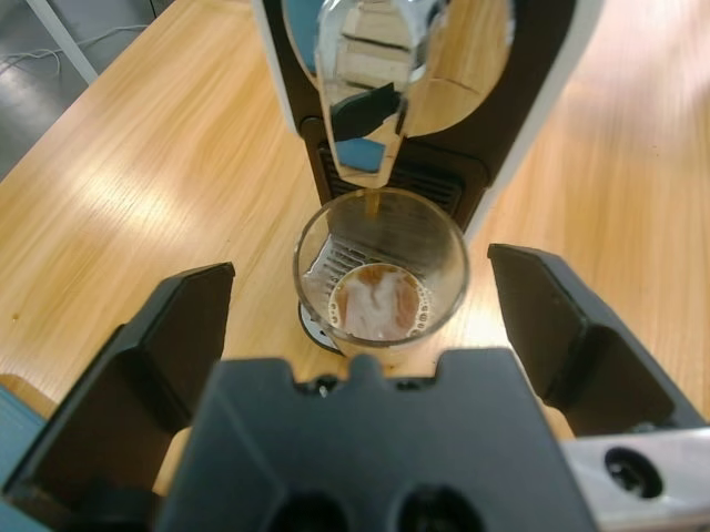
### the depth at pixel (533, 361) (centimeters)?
Roughly 9.3 centimeters from the viewpoint.

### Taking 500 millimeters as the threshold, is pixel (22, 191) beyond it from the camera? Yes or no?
no

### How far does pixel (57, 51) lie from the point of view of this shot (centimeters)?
I'd estimate 155.5 centimeters.

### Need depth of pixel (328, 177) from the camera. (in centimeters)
I'd estimate 17.1 centimeters.

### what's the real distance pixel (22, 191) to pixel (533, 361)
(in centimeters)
Around 42.3 centimeters.

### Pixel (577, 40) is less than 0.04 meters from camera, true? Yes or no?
no

